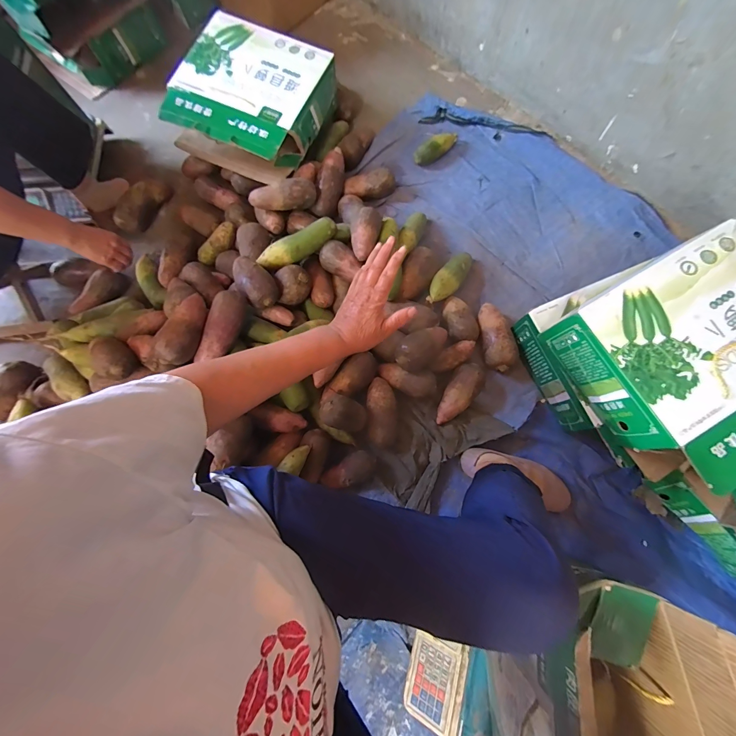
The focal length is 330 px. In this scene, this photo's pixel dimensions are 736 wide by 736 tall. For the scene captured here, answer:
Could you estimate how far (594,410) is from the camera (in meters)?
0.653

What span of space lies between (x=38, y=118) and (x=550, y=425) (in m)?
1.364

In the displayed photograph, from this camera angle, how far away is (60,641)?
4.80 inches

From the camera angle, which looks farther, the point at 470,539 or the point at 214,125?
the point at 214,125

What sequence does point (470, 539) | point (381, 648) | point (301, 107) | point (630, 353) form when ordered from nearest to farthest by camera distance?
point (470, 539), point (630, 353), point (381, 648), point (301, 107)

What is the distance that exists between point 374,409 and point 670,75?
3.135 ft

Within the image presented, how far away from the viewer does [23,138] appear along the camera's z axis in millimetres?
729

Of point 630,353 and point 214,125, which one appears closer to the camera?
point 630,353

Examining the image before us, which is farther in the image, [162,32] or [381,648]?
[162,32]

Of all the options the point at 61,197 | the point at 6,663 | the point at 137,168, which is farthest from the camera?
the point at 137,168

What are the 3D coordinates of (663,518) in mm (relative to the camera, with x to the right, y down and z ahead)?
(639, 325, 722)

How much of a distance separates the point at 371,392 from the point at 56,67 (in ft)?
4.923

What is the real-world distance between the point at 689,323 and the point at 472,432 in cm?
42.4

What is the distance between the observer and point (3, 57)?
0.692 m

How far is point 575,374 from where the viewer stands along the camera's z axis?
639 millimetres

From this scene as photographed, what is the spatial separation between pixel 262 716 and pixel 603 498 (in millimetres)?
784

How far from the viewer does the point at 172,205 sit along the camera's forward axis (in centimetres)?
99.6

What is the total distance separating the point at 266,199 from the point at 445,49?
2.571ft

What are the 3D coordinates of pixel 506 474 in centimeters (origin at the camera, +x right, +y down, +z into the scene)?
(21.5, 16.6, 51.8)

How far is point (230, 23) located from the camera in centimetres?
85.1

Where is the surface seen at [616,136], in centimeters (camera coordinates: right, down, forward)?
(63.7, -59.3, 85.6)

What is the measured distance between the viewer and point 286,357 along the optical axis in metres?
0.394

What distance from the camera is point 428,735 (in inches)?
24.77
